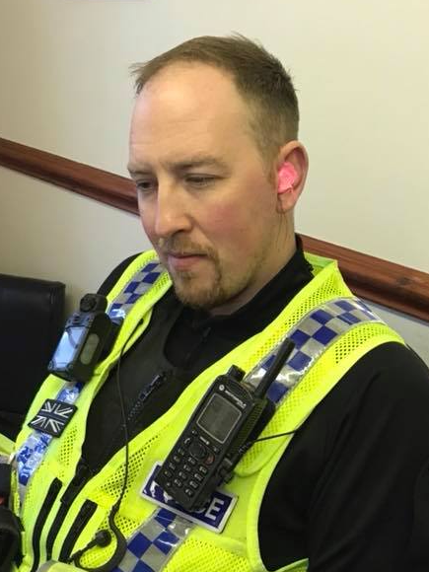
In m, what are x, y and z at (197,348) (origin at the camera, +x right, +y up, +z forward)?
(-0.02, -0.09, 1.01)

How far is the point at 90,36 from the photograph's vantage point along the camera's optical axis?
1.66 m

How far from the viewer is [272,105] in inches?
36.4

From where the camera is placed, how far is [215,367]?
93 cm

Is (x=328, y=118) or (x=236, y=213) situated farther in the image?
(x=328, y=118)

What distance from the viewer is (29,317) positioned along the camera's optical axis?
1.79 metres

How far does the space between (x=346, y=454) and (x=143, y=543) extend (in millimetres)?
271

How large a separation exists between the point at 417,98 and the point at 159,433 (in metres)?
0.61

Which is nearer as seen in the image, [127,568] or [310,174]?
[127,568]

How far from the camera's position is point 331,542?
81cm

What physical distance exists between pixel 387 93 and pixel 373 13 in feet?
0.39

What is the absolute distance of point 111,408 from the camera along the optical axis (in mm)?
1019

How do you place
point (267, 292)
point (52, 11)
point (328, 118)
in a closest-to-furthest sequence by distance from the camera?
point (267, 292) → point (328, 118) → point (52, 11)

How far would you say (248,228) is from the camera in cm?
90

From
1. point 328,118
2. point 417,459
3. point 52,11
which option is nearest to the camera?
point 417,459

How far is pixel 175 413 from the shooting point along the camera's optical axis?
93 centimetres

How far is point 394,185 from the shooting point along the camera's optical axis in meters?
1.13

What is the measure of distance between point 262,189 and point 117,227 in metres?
0.88

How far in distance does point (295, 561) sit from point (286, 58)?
0.82 m

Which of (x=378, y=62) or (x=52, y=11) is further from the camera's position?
(x=52, y=11)

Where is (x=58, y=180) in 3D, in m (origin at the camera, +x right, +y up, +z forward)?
(-0.39, 0.27, 1.85)

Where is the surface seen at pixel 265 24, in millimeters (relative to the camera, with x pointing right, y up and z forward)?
(89, 454, 1275)

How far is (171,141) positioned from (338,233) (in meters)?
0.45
